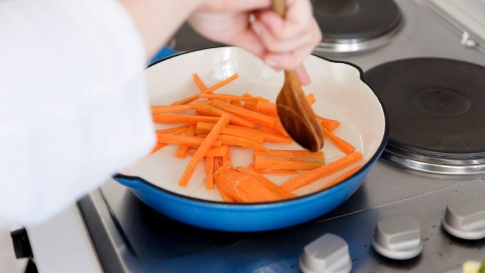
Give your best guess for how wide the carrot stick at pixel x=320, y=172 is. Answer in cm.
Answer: 1.0
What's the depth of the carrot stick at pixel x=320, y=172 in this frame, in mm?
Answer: 809
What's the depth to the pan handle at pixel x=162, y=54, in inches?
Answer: 39.8
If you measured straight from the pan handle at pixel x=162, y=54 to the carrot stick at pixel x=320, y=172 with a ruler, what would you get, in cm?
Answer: 29.0
